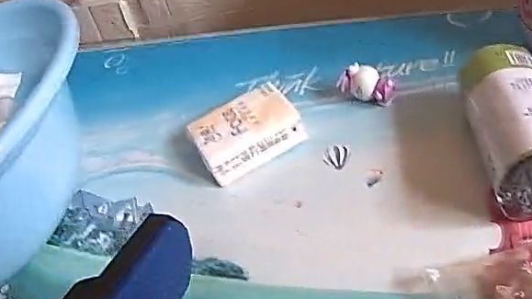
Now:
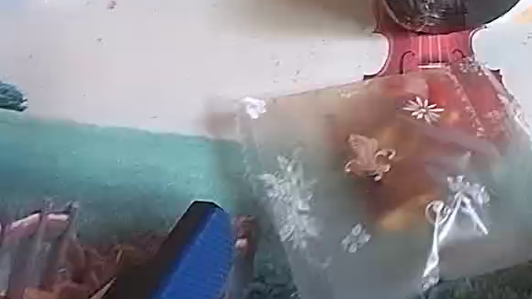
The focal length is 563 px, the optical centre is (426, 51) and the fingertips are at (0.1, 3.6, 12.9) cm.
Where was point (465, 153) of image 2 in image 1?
out of view
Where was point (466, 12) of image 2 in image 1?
out of view
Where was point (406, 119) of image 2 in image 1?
[524, 274]
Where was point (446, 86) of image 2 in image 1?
out of view
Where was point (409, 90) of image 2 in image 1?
[521, 257]
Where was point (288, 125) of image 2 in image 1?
[455, 283]
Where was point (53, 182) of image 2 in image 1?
out of view
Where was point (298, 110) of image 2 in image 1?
[460, 274]
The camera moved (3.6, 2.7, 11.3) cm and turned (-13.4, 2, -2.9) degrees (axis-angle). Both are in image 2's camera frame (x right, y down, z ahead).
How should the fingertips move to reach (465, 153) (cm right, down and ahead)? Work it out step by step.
In image 1: out of view, so can't triangulate
Depth by eye ≈ 12.8 cm
Right of the camera = (x − centre x) × depth / focal length = (465 − 426) × 12.8 / 563 = 0.9 cm
Down from the camera = (y − centre y) × depth / focal length = (153 − 51) × 12.8 / 563 = 2.3 cm
From the fingertips = (right, down, depth) − fingertips = (0.9, 2.3, 12.8) − (0.1, 3.6, 12.9) = (0.8, -1.3, -0.1) cm
Between the fingers? maybe
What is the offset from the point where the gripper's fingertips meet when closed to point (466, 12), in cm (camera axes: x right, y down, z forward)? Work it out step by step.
In image 1: out of view, so can't triangulate
Depth by eye ≈ 16.2 cm
Right of the camera = (x − centre x) × depth / focal length = (466 − 426) × 16.2 / 563 = 1.2 cm
Down from the camera = (y − centre y) × depth / focal length = (12 − 51) × 16.2 / 563 = -1.1 cm
From the fingertips = (right, down, depth) − fingertips = (1.2, -1.1, 16.2) − (0.1, 3.6, 12.9) = (1.1, -4.7, 3.3) cm
Between the fingers? no
